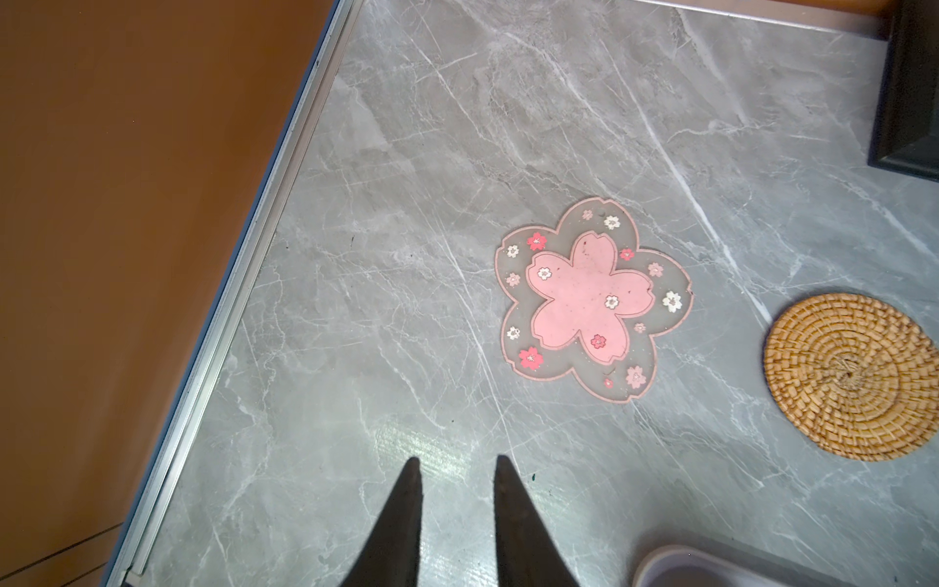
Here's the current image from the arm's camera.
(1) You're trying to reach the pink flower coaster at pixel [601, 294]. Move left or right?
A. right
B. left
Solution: A.
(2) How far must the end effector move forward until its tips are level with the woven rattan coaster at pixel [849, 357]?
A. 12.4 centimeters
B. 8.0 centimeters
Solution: A.
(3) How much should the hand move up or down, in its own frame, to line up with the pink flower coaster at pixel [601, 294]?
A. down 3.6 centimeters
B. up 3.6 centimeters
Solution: A.
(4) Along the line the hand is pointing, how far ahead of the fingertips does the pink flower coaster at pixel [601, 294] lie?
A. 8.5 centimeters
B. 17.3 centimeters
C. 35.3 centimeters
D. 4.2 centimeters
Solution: B.
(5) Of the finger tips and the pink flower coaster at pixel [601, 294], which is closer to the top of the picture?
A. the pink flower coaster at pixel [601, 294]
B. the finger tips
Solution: A.
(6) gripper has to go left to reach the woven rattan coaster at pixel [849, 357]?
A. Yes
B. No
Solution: B.
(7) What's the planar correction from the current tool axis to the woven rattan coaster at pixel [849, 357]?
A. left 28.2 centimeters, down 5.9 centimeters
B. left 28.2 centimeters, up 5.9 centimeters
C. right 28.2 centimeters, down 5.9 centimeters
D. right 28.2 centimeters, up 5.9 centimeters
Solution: C.
